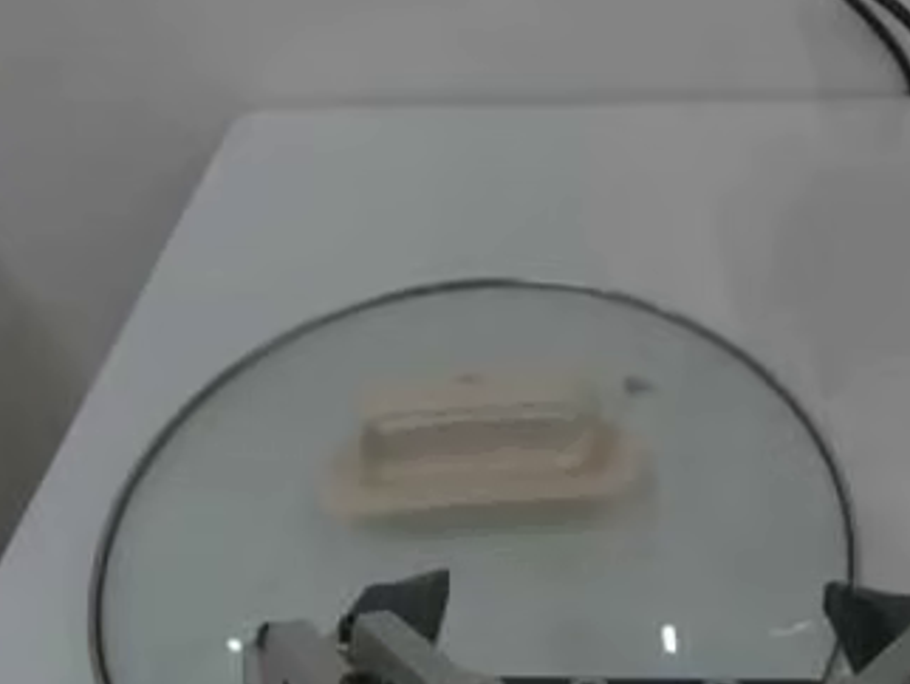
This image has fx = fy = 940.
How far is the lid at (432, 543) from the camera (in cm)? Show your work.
True span ~ 26.9 cm
Edges: (95, 658), (803, 417)
Span in pixels = sqrt((803 - 95)**2 + (658 - 417)**2) = 748 px
Distance from the camera = focal length * true span / span in pixels = 940 * 26.9 / 748 = 33.8 cm
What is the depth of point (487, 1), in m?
0.546
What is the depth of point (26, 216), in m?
0.590
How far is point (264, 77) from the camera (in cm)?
55.8
